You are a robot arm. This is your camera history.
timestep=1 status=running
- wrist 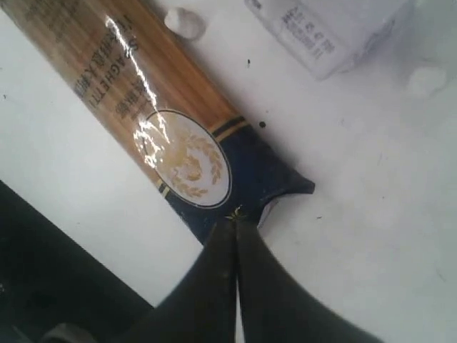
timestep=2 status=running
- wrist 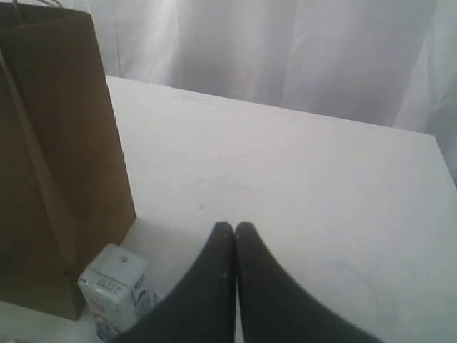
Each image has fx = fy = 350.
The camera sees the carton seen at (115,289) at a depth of twenty-eight centimetres.
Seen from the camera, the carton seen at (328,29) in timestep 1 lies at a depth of twelve centimetres.
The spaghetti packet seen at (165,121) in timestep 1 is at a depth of twenty-three centimetres.
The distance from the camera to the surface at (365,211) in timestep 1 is twenty-three centimetres.
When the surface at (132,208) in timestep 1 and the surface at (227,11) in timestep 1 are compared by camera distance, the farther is the surface at (132,208) in timestep 1.
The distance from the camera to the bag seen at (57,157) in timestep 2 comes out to twenty-eight centimetres.
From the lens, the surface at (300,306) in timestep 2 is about seven centimetres away.
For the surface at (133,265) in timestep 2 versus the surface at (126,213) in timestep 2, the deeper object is the surface at (126,213) in timestep 2.
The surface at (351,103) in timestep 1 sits twenty-two centimetres from the camera.
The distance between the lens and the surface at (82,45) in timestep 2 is twenty-eight centimetres.
